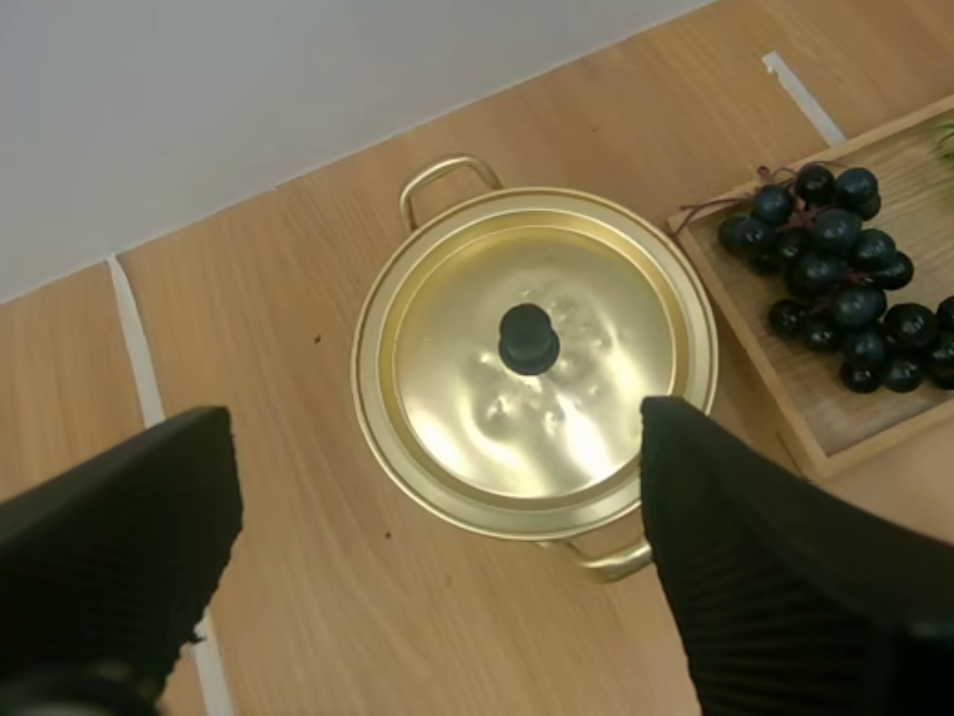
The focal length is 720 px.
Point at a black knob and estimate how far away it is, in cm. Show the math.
Position in the image: (528, 345)
Opposite edges: (500, 339), (557, 339)
Size in the image = 557 - 500 = 57 px
True size ~ 2.5 cm
Depth = focal length * true size / size in the image = 720 * 2.5 / 57 = 31.6 cm
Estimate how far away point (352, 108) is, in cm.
44.8
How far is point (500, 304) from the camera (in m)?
0.34
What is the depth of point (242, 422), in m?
0.41
